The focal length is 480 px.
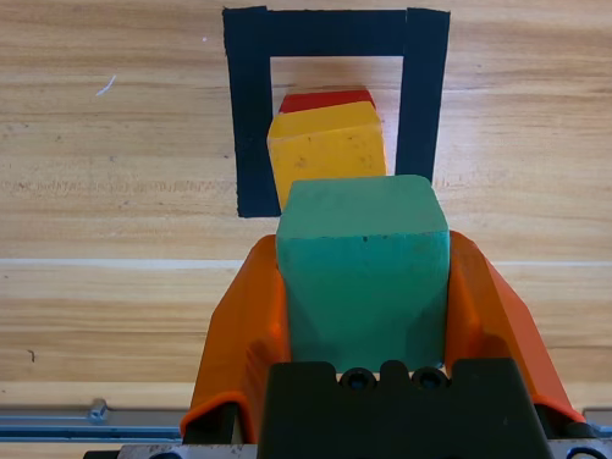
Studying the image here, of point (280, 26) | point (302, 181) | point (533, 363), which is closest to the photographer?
point (533, 363)

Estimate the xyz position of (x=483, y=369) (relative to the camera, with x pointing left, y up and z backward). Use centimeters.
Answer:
(-3.0, -2.3, -7.9)

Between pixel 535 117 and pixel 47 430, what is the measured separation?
352 mm

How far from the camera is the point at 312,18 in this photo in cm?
21.6

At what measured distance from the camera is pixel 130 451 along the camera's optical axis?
80mm

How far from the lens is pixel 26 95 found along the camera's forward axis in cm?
23.8

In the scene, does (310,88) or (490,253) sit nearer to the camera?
(310,88)

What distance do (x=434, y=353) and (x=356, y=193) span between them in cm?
4.8

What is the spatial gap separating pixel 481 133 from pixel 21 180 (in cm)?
23.9

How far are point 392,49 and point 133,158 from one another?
0.140m

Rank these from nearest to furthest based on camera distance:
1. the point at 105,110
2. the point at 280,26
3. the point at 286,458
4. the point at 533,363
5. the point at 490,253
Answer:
the point at 286,458
the point at 533,363
the point at 280,26
the point at 105,110
the point at 490,253

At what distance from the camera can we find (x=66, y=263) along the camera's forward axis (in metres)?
0.279

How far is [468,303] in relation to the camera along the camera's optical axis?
0.349 ft

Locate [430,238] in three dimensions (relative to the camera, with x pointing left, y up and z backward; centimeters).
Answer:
(-3.0, -0.2, -11.4)

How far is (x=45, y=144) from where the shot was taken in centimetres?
24.8

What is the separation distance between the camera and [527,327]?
0.100 meters

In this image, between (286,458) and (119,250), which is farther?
(119,250)

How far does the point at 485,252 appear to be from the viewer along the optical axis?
0.265 metres

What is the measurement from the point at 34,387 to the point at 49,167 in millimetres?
159

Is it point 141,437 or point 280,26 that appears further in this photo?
point 141,437

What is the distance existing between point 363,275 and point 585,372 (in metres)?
0.260

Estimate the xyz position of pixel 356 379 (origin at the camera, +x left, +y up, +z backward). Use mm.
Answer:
(-9, -26, -85)

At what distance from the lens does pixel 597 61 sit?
21.8 cm
